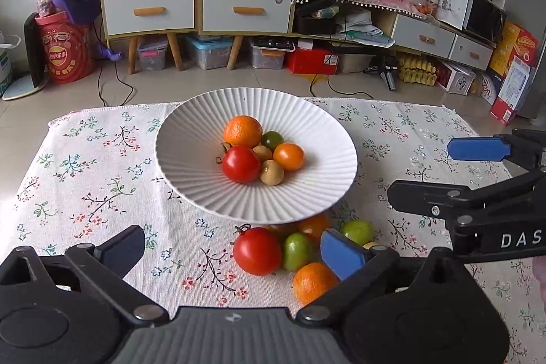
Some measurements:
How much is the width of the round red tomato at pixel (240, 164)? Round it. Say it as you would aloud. four centimetres
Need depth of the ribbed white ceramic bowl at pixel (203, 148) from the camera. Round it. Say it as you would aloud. thirty centimetres
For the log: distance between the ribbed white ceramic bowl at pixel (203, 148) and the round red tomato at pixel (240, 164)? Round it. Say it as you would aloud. five centimetres
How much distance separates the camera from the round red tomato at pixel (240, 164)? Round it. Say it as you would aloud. twenty-six centimetres
